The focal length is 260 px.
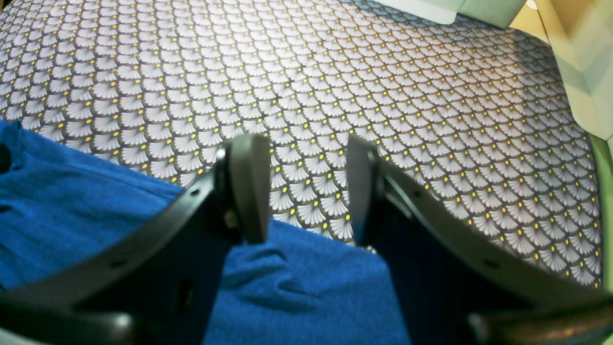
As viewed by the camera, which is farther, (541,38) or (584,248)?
(541,38)

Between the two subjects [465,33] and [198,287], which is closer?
[198,287]

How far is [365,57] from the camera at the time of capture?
0.428m

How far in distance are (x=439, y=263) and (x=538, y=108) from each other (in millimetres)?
514

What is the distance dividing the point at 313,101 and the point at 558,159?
356mm

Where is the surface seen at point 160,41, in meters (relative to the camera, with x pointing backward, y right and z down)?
(-0.385, -0.215, -0.193)

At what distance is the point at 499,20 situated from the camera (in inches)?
21.11

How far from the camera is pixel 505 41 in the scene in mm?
517

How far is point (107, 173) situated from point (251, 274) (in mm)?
184

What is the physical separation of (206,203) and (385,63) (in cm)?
42.4

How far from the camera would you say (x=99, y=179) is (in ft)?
0.871

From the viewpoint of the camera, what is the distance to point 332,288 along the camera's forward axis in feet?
0.809

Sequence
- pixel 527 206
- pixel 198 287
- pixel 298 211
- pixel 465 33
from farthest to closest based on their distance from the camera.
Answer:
pixel 465 33 > pixel 527 206 > pixel 298 211 > pixel 198 287

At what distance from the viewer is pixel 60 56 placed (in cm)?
34.7

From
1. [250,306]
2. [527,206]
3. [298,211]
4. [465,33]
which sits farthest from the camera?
[465,33]

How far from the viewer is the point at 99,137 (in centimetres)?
29.5

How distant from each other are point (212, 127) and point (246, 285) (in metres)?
0.189

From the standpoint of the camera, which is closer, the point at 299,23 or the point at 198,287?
the point at 198,287

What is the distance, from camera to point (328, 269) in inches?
10.07

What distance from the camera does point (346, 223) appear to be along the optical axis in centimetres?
28.2

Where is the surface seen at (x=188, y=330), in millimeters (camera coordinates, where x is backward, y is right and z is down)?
(-73, -33, 44)

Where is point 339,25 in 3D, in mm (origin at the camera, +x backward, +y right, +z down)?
(-465, 59, -262)

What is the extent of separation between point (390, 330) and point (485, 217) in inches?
6.93
